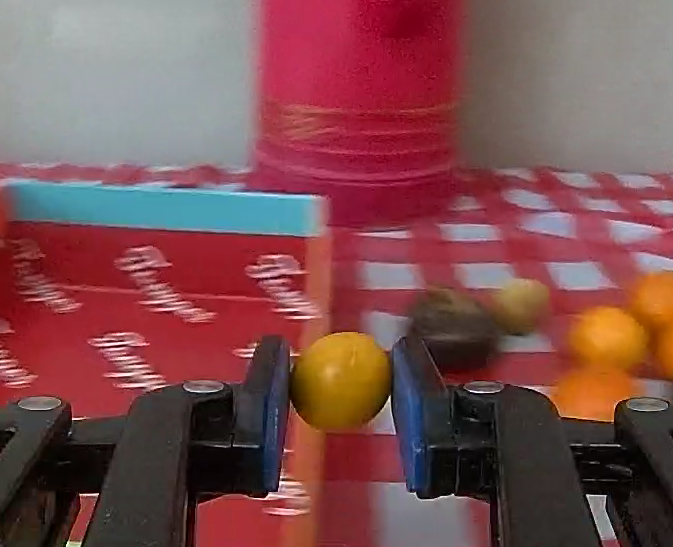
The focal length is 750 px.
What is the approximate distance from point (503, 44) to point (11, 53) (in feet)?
1.37

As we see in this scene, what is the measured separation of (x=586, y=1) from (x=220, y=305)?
0.40m

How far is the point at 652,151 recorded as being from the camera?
0.61 m

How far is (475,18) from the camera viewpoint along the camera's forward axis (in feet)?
1.87

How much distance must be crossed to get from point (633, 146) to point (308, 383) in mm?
564

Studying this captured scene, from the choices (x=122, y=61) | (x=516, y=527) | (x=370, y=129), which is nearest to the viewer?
(x=516, y=527)

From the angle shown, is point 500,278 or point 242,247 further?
point 500,278

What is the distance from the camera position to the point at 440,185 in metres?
0.49

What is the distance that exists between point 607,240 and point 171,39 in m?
0.37

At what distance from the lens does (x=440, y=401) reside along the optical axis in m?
0.11

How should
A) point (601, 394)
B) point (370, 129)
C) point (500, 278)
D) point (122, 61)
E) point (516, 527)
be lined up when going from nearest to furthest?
point (516, 527)
point (601, 394)
point (500, 278)
point (370, 129)
point (122, 61)

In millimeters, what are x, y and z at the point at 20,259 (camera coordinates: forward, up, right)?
(374, 4, -168)

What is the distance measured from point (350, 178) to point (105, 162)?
0.26 m

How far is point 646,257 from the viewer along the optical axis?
0.43m

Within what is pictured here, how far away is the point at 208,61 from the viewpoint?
1.910 feet

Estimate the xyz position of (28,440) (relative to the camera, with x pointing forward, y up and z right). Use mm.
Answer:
(87, -22, -38)

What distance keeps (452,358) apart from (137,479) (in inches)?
10.05

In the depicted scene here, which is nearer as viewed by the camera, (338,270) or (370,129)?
(338,270)

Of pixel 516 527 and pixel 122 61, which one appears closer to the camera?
pixel 516 527

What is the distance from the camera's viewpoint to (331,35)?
0.43 meters

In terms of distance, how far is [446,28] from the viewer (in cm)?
44.5

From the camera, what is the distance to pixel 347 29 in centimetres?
42.6

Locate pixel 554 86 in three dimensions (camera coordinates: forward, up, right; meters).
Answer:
(0.592, 0.153, 0.183)
